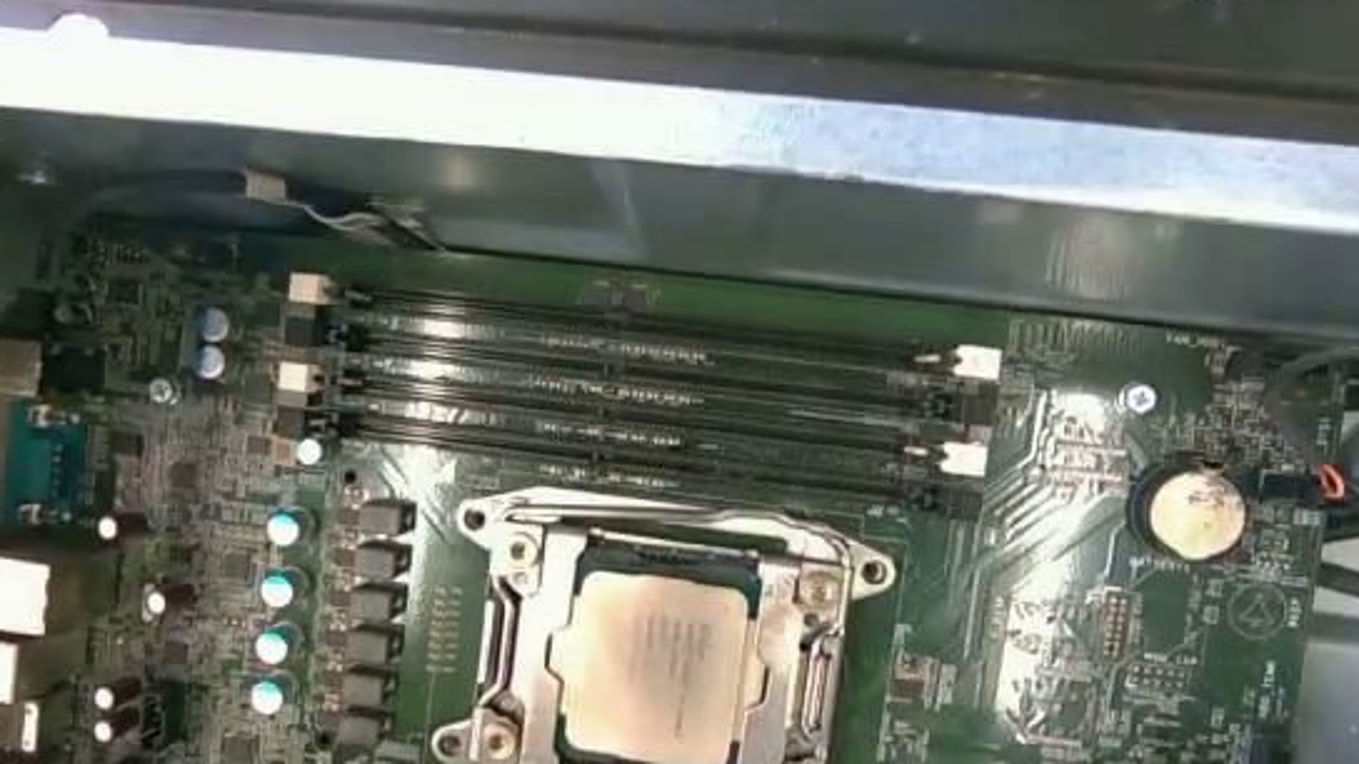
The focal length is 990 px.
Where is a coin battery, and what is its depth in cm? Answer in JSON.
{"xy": [1190, 503], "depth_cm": 21.8}
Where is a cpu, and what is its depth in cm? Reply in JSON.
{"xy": [653, 662], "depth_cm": 23.0}
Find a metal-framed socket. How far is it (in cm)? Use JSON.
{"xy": [495, 650], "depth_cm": 23.8}
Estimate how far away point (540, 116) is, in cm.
8.5
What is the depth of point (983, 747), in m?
0.231
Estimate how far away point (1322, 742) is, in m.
0.235
